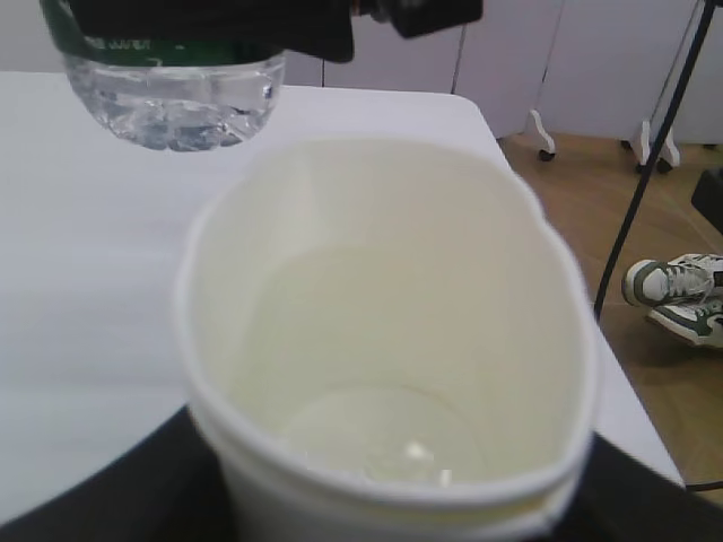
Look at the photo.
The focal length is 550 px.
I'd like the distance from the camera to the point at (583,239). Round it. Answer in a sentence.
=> From the lens, the point at (583,239) is about 1.6 m away.
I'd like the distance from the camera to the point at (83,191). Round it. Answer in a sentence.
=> From the lens, the point at (83,191) is about 0.3 m away.
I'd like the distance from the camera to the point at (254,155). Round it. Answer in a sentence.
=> From the lens, the point at (254,155) is about 0.4 m away.
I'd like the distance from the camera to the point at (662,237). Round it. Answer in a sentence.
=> From the lens, the point at (662,237) is about 1.6 m away.
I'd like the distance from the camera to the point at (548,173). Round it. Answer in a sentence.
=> From the lens, the point at (548,173) is about 1.9 m away.
